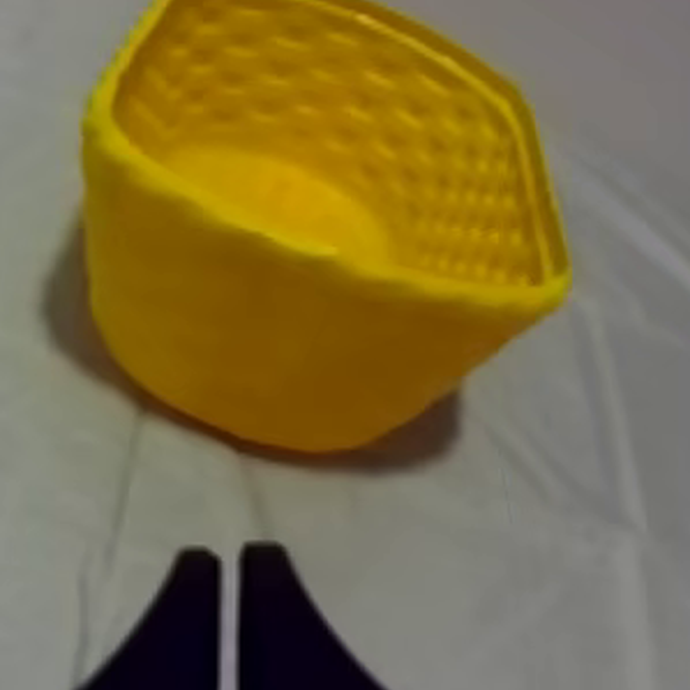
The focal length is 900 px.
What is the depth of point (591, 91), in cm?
62.0
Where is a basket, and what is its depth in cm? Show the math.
Location: (259, 298)
Opposite edges: (89, 112), (522, 329)
Apparent size = sqrt((522 - 89)^2 + (329 - 112)^2) = 484 px
Real size ≈ 15.7 cm
Depth = focal length * real size / apparent size = 900 * 15.7 / 484 = 29.2 cm
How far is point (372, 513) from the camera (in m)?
0.342
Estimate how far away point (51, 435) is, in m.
0.316
